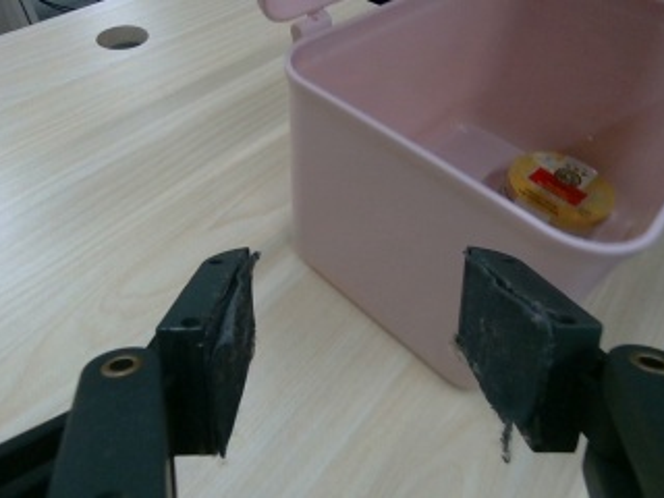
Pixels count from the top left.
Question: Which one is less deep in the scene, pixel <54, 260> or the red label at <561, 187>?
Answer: pixel <54, 260>

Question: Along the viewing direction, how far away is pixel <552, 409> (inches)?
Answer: 3

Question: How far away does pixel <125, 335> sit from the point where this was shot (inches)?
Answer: 10

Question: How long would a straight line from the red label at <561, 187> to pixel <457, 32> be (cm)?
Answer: 13

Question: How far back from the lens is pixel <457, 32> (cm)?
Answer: 31

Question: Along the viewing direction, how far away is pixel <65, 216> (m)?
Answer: 0.29

